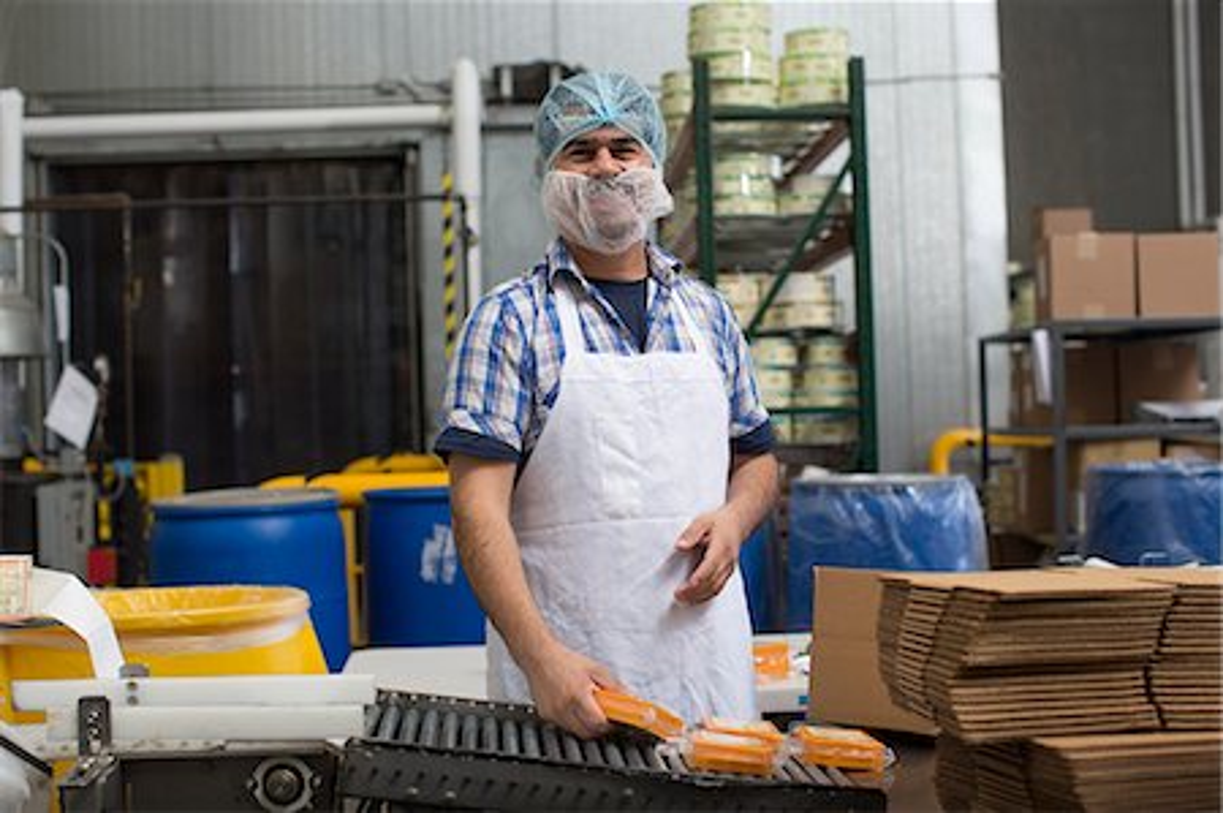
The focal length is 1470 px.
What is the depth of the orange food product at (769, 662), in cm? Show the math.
Endpoints: (772, 640), (772, 680)
Actual size ≈ 6.7 cm
Apparent size = 680 − 640 = 40 px
Distance from the camera = focal length × actual size ÷ apparent size = 1470 × 6.7 ÷ 40 = 246.2 cm
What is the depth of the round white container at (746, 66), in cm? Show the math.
Endpoints: (708, 64), (775, 67)
Actual size ≈ 21.9 cm
Apparent size = √((775 − 708)² + (67 − 64)²) = 67 px
Distance from the camera = focal length × actual size ÷ apparent size = 1470 × 21.9 ÷ 67 = 480.5 cm
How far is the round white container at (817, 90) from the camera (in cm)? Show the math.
Endpoints: (778, 93), (847, 90)
Actual size ≈ 22.5 cm
Apparent size = √((847 − 778)² + (93 − 90)²) = 69 px
Distance from the camera = focal length × actual size ÷ apparent size = 1470 × 22.5 ÷ 69 = 479.3 cm
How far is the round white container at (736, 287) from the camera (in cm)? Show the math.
Endpoints: (716, 287), (760, 287)
Actual size ≈ 15.1 cm
Apparent size = 760 − 716 = 44 px
Distance from the camera = focal length × actual size ÷ apparent size = 1470 × 15.1 ÷ 44 = 504.5 cm
